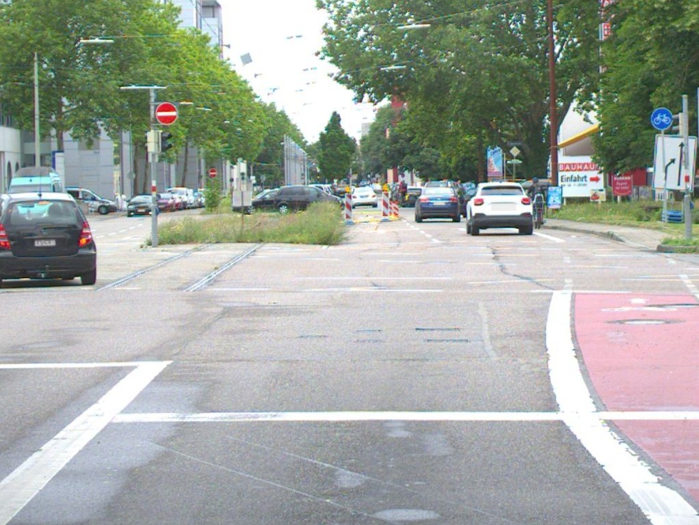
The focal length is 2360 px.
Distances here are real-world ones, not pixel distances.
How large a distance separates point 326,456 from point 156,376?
19.0ft

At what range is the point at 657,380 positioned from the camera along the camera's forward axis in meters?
18.4

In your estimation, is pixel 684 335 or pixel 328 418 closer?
pixel 328 418

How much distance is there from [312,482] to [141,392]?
18.0 ft

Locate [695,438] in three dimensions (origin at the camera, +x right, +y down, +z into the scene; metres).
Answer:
(2.12, 1.07, 14.47)

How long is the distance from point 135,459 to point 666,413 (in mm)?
4200

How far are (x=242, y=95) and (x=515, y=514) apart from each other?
175 feet

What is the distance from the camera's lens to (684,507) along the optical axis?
11480 mm

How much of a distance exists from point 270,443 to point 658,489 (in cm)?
303

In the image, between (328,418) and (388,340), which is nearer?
(328,418)

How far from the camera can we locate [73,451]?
14.1 m

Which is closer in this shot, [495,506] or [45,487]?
[495,506]

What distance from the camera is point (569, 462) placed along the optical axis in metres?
13.3

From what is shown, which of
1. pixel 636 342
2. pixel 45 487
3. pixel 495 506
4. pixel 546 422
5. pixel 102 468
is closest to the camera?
pixel 495 506

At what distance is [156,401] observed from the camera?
17137 mm

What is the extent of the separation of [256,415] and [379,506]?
4.41 m

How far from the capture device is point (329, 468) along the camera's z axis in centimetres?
1305

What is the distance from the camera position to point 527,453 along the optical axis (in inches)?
542

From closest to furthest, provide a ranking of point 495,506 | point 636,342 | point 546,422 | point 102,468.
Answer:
point 495,506 → point 102,468 → point 546,422 → point 636,342

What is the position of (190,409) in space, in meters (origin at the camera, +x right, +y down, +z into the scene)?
(-1.11, 1.01, 16.53)

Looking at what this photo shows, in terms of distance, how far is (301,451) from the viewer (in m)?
14.0

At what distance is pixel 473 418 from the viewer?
51.6 feet

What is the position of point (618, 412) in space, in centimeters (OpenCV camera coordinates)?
(185, 102, 1620)
